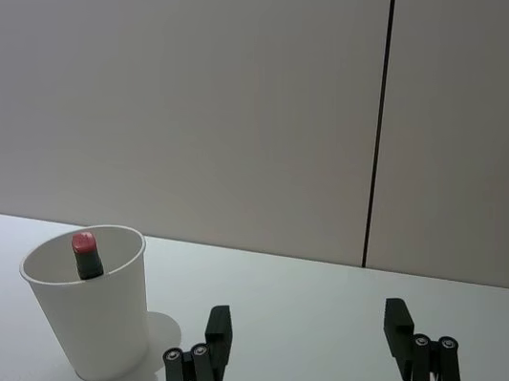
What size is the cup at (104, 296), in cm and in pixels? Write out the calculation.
Actual size ≈ 12.9 cm
Edges: (69, 232), (140, 360)
Apparent size = √((140 - 69)² + (360 - 232)²) = 146 px
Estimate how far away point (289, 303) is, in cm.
42.3
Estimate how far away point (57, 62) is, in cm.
46.0
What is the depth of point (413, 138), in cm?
40.9
